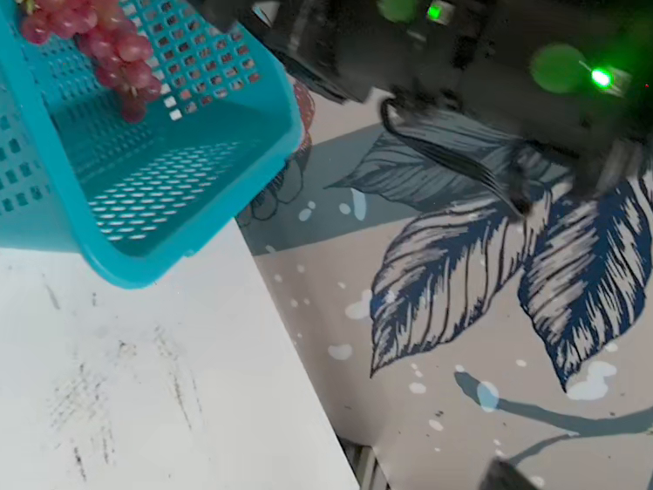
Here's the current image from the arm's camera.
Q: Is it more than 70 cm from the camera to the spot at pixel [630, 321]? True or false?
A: false
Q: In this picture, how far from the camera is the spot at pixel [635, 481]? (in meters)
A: about 0.60 m
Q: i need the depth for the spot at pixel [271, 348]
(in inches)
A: about 21 in
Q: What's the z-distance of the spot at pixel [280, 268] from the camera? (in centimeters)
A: about 62 cm
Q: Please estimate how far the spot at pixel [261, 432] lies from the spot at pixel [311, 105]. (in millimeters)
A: about 257 mm
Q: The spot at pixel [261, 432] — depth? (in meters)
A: about 0.49 m
